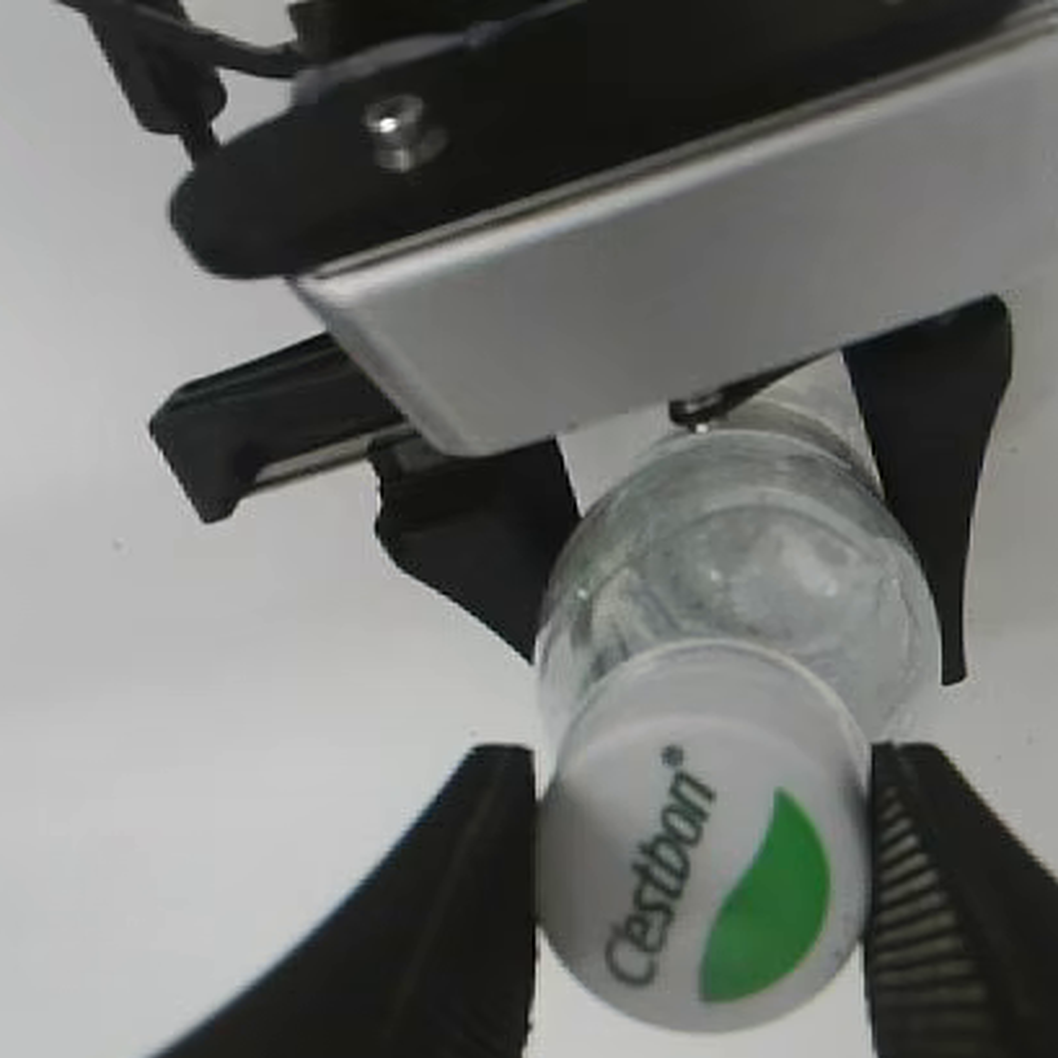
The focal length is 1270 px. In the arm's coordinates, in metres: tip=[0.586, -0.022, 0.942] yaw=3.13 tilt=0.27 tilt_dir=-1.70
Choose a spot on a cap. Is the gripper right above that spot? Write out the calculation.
Cap: at (699, 875)
Spot straight below the gripper: (706, 841)
Gap right in the image ≈ -0.001 m
Gap up in the image ≈ -0.002 m
Image right, in the arm's axes = (cos(yaw), sin(yaw)) = (cos(3.13), sin(3.13)) = (-1.000, 0.012)
Image up, in the arm's axes = (-sin(yaw), cos(yaw)) = (-0.012, -1.000)
Move = gap right × image right + gap up × image up = -0.001 × (-1.000, 0.012) + (-0.002) × (-0.012, -1.000) = (0.001, 0.002) m
New position = tip + move = (0.586, -0.022) + (0.001, 0.002) = (0.587, -0.020) m
Length of the move = √(0.001² + 0.002²) = 0.002 m
Lined up (within 0.02 m)? 0.002 < 0.02, so yes
